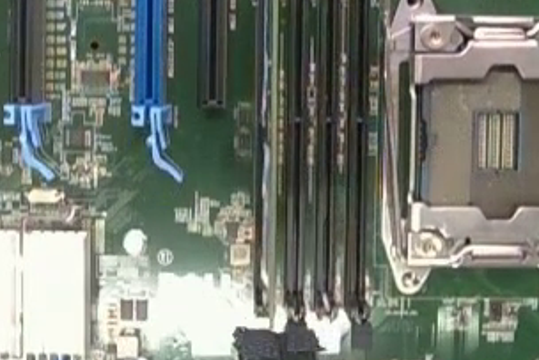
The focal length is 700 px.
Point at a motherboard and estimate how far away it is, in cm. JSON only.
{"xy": [325, 9], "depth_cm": 23.4}
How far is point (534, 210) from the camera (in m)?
0.232
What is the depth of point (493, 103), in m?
0.233
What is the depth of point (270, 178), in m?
0.234
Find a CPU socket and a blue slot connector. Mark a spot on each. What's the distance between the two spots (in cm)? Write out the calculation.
CPU socket: pixel (502, 178), depth ≈ 23.4 cm
Blue slot connector: pixel (151, 112), depth ≈ 22.1 cm
Difference in the image plane ≈ 11.8 cm
Depth difference = 23.4 − 22.1 = 1.3 cm
Straight-line distance = √(difference in the image plane² + depth difference²) = √(11.8² + 1.3²) = 11.9 cm
